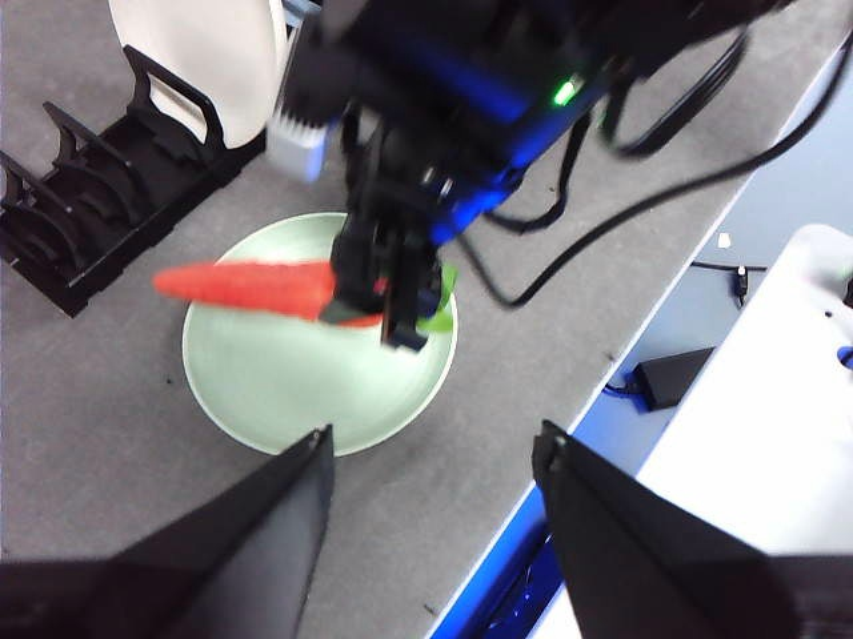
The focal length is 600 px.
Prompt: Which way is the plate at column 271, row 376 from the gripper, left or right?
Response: left

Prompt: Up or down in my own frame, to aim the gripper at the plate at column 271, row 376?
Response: down

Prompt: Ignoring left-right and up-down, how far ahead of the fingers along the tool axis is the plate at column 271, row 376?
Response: around 29.0 cm

